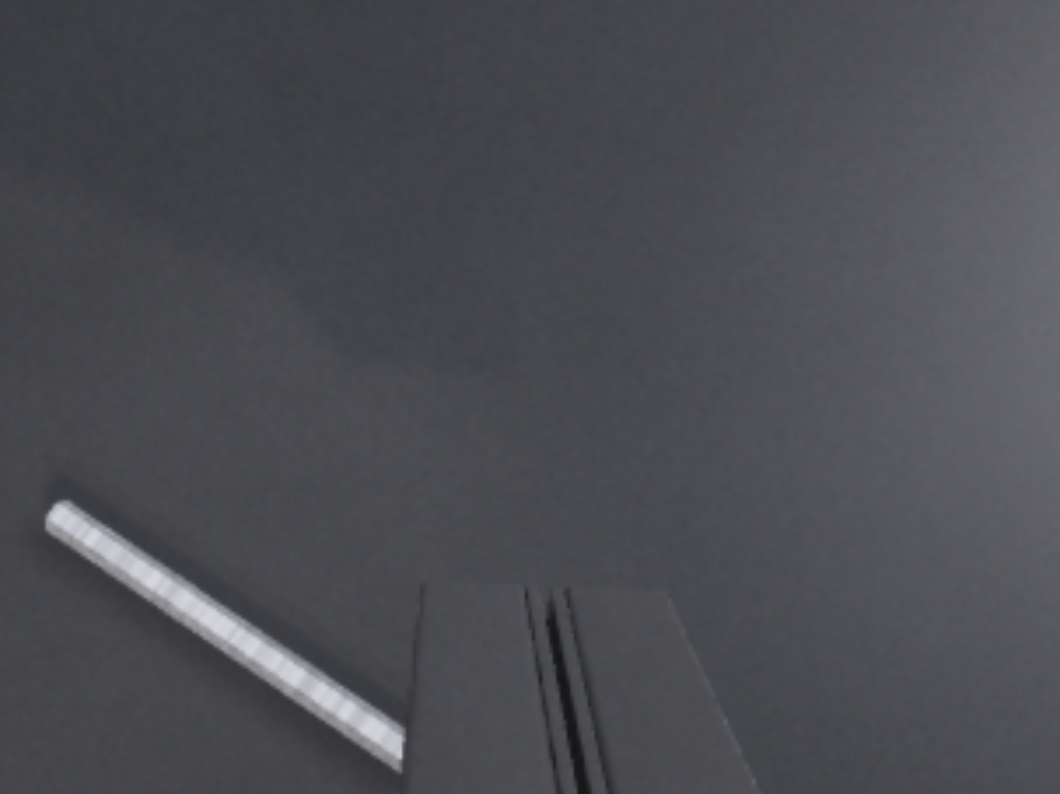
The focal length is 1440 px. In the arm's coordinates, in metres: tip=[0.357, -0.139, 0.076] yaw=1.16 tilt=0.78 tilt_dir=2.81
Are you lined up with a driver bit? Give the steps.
Driver bit: at (229, 631)
Spot straight below the gripper: (519, 745)
Offset right in the image ≈ -0.031 m
Offset up in the image ≈ 0.011 m
Image right, in the arm's axes = (cos(yaw), sin(yaw)) = (cos(1.16), sin(1.16)) = (0.399, 0.917)
Image up, in the arm's axes = (-sin(yaw), cos(yaw)) = (-0.917, 0.399)
Move = offset right × image right + offset up × image up = -0.031 × (0.399, 0.917) + 0.011 × (-0.917, 0.399) = (-0.022, -0.024) m
Target = tip + move = (0.357, -0.139) + (-0.022, -0.024) = (0.335, -0.163) m
Distance to move = √((-0.022)² + (-0.024)²) = 0.033 m
Lined up (within 0.02 m)? 0.033 ≥ 0.02, so no
